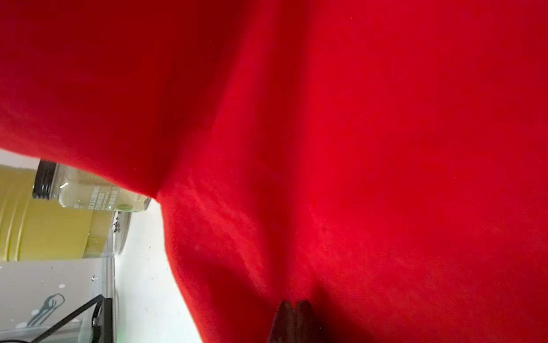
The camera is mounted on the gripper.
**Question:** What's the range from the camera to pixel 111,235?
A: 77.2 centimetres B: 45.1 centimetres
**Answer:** B: 45.1 centimetres

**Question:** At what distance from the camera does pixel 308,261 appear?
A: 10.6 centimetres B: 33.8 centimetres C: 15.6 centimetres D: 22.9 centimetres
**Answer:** A: 10.6 centimetres

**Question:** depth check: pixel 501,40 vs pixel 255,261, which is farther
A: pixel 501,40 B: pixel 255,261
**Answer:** B: pixel 255,261

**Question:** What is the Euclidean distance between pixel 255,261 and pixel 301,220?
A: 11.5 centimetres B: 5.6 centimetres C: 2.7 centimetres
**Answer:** C: 2.7 centimetres

